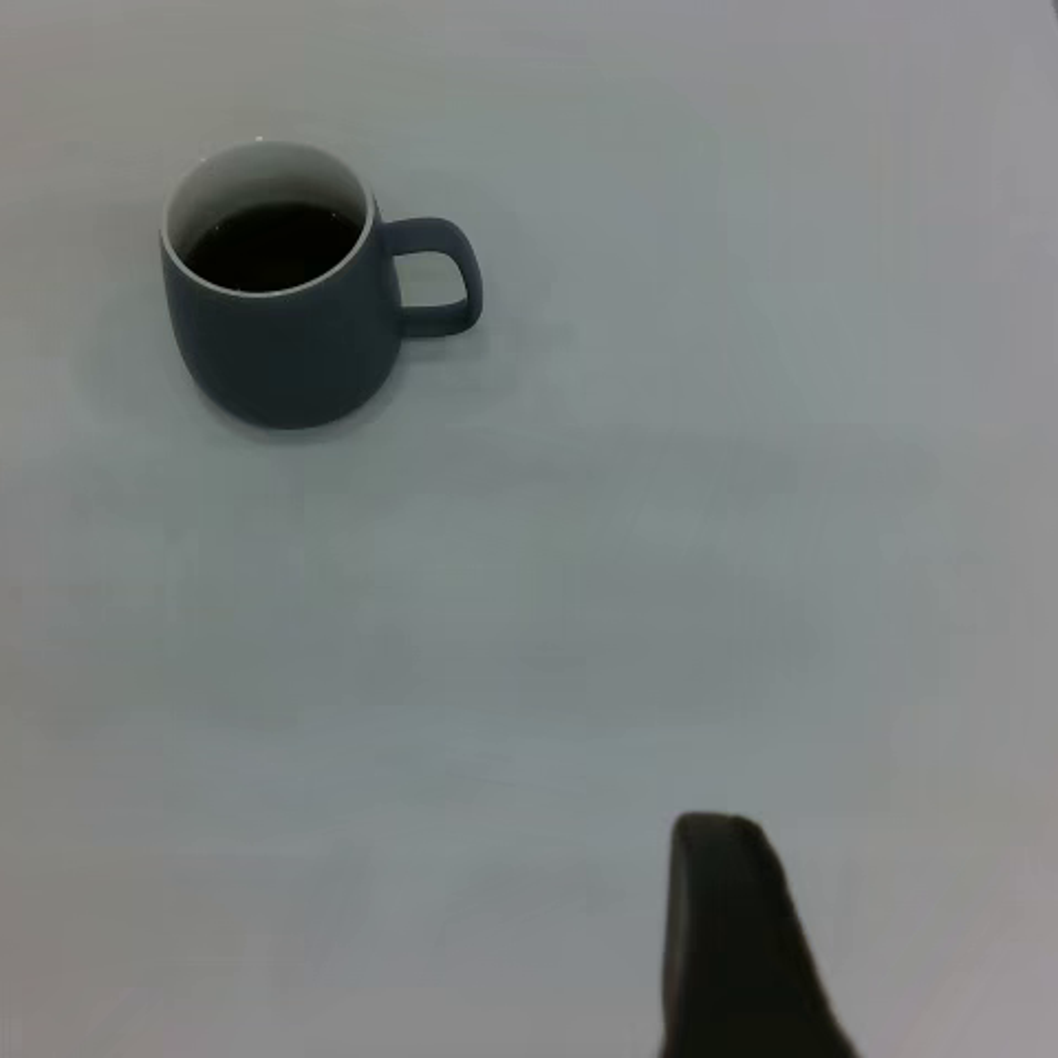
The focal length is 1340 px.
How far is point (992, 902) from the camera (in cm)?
46.4
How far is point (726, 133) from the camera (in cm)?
63.5
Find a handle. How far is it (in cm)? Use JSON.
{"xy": [441, 281], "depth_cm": 59.2}
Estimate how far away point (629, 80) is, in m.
0.652
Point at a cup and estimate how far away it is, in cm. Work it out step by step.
Pixel: (278, 298)
Endpoints: (219, 154), (382, 381)
Apparent span = √((382 − 219)² + (381 − 154)²) = 279 px
Physical span ≈ 11.0 cm
Depth = focal length × physical span / apparent span = 1340 × 11.0 / 279 = 52.8 cm
